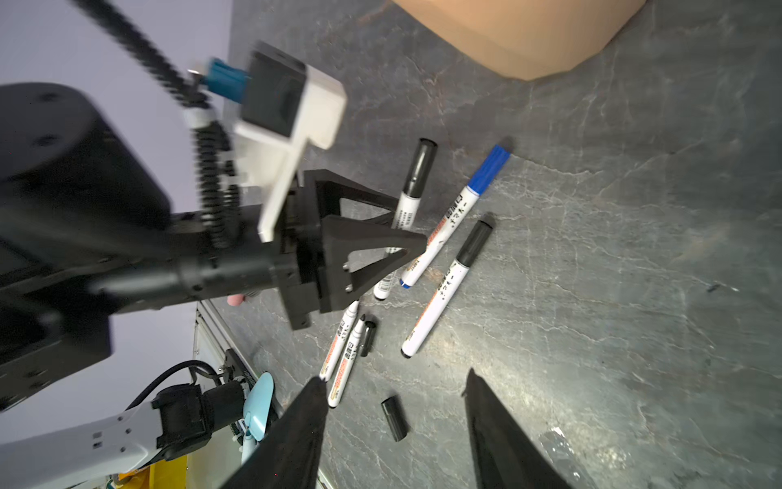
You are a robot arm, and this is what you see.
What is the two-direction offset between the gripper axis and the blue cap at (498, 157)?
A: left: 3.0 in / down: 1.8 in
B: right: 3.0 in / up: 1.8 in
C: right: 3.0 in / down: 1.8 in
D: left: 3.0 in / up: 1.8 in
B
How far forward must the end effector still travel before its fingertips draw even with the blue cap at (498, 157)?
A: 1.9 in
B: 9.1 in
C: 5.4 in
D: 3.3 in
C
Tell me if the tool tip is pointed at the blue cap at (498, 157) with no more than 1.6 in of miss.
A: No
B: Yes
A
